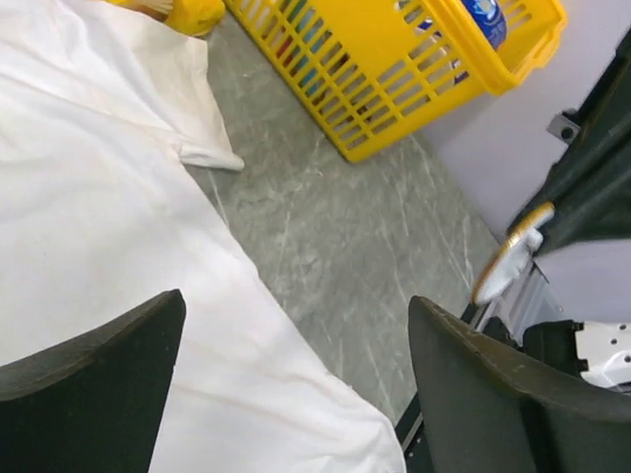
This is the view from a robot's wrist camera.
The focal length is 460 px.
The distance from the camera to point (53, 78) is 0.423 meters.
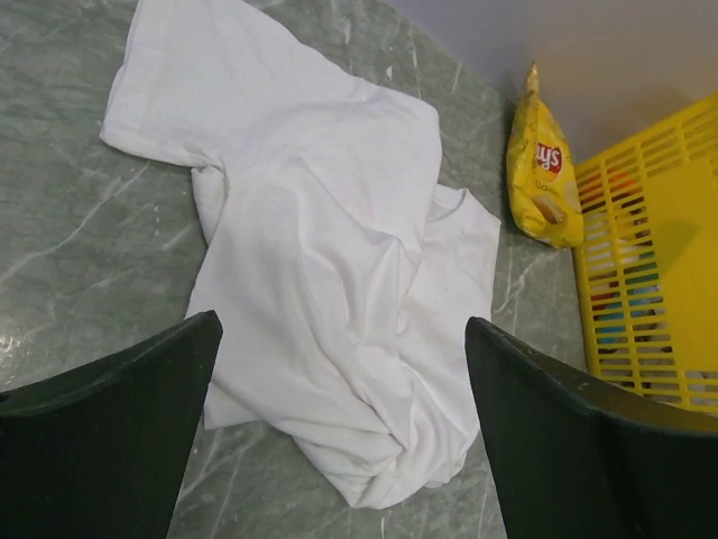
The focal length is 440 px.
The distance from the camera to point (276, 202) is 0.307 meters.
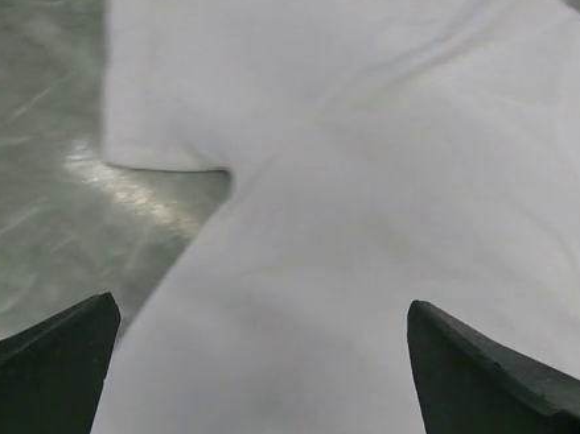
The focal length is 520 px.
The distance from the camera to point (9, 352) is 0.096 meters.
